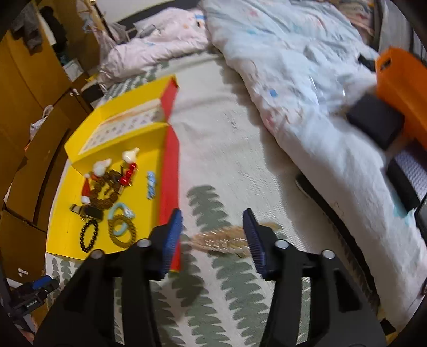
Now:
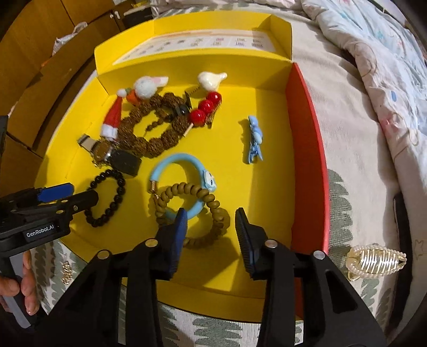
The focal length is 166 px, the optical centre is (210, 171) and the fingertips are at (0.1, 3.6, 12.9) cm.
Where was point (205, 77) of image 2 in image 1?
[125, 155]
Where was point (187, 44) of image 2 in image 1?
[117, 131]
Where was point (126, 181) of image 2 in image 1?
[98, 224]
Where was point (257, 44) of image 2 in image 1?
[154, 116]
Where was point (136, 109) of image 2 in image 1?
[97, 183]
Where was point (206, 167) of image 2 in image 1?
[128, 207]
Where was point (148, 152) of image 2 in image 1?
[105, 206]
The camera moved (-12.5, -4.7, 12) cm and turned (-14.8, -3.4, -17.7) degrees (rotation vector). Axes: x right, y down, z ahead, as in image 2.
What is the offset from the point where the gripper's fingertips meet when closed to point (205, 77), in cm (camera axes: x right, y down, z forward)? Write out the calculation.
Match in image 1: (125, 155)
Lens distortion: too large to triangulate
Estimated depth ~ 18.1 cm
Right of the camera ~ -0.6 cm
Down from the camera ~ -11.7 cm
From the fingertips = (right, down, depth) - fingertips = (-0.6, -11.7, 18.1) - (0.1, 3.6, 12.9) = (-0.7, -15.3, 5.2) cm
Would the fingertips close on that exact spot? no
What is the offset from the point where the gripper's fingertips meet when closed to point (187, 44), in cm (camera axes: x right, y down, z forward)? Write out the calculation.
Match in image 1: (117, 131)
Lens distortion: too large to triangulate
Estimated depth ~ 21.2 cm
Right of the camera ~ -3.8 cm
Down from the camera ~ -21.0 cm
From the fingertips = (right, down, depth) - fingertips = (-3.8, -21.0, 21.2) - (0.1, 3.6, 12.9) = (-3.9, -24.6, 8.3) cm
Would the fingertips close on that exact spot? no
